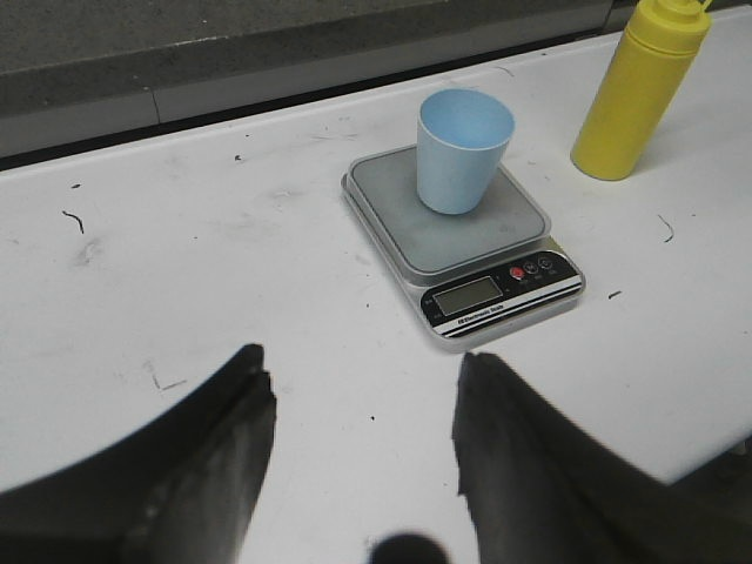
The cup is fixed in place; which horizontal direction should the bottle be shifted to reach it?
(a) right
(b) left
(b) left

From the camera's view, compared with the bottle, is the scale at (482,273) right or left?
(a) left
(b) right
(a) left

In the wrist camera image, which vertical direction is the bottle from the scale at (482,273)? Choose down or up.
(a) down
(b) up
(b) up

